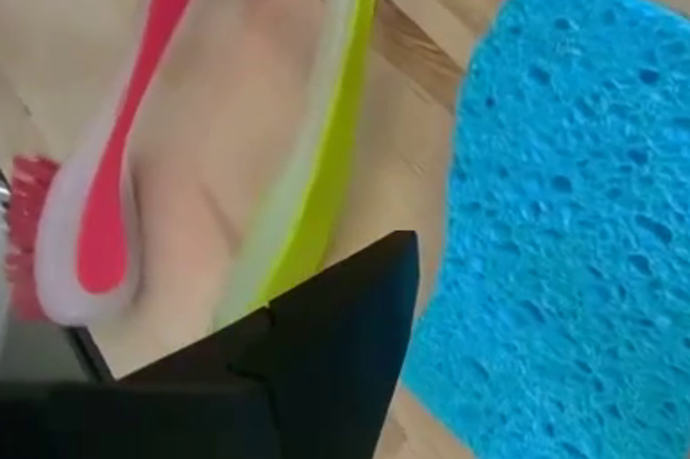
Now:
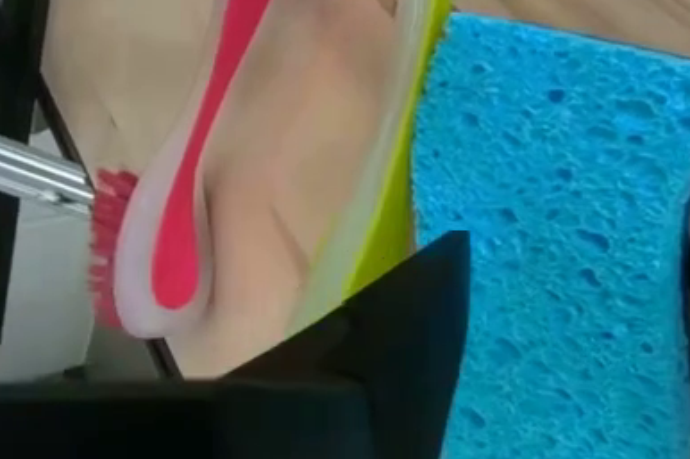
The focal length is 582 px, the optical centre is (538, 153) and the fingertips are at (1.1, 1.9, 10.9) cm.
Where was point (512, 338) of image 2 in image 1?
[539, 303]
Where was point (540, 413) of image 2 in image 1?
[554, 379]
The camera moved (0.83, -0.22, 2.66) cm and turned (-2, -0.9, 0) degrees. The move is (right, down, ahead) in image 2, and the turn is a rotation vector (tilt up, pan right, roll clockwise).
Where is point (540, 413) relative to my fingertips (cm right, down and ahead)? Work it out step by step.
Match in image 1: (554, 379)
Lens distortion: small
Without the rotation = (554, 379) rotated by (2, 0.9, 0) degrees = (563, 356)
Parallax in y = 356 - 413 = -57 px
Pixels from centre = 356 - 153 = 203 px
Depth = (focal length · move down - pixels from centre · move ahead) / parallax = (582 · (-0.22) - 203 · 2.66) / (-57) = (-128.04 - 539.98) / (-57) = -668.02 / (-57) = 11.7 cm
Right of the camera = (x - centre x) · depth / focal length = (540 - 538) · 11.7 / 582 = 0.0 cm
Down from the camera = (y - centre y) · depth / focal length = (413 - 153) · 11.7 / 582 = 5.2 cm
Offset = (right, down, depth) - fingertips = (0.0, 5.2, 11.7) - (1.1, 1.9, 10.9) = (-1.1, 3.3, 0.8) cm
Is that point where the fingertips would close? no
